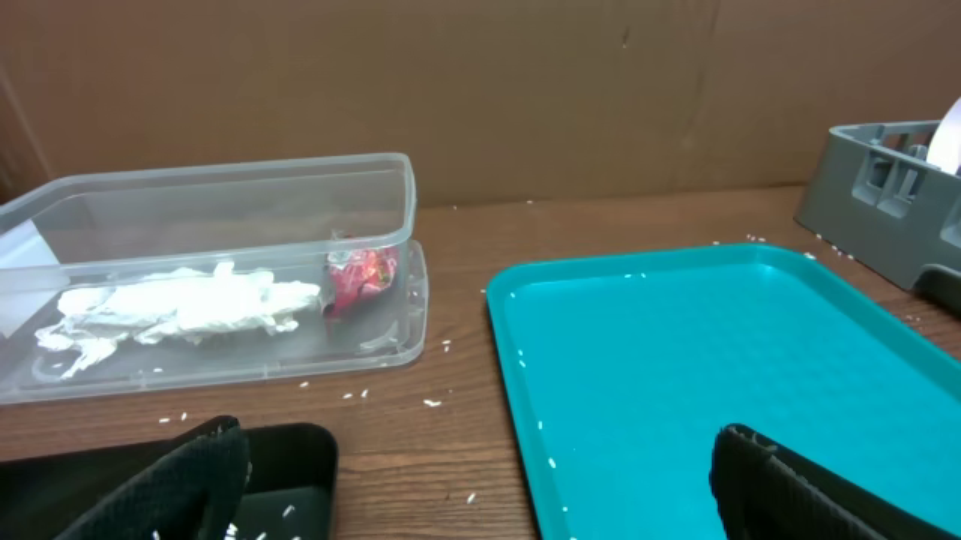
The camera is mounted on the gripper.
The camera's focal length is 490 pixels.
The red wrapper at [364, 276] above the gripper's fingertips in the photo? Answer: Yes.
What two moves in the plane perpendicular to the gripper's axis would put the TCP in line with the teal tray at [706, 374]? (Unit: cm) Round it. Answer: Right by 16 cm, down by 14 cm.
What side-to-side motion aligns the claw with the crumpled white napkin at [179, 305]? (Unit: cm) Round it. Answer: Left by 21 cm.
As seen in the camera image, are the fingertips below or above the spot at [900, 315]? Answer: Below.
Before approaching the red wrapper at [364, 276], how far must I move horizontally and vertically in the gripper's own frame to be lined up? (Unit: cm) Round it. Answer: Left by 8 cm, down by 8 cm.
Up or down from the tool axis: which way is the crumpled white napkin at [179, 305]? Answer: Down.
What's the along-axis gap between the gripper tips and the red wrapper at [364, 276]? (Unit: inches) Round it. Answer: Approx. 9 in.
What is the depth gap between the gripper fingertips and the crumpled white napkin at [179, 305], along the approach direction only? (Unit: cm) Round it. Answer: Approx. 22 cm.
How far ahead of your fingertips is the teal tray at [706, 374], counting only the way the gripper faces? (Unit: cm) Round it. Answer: Approx. 21 cm.
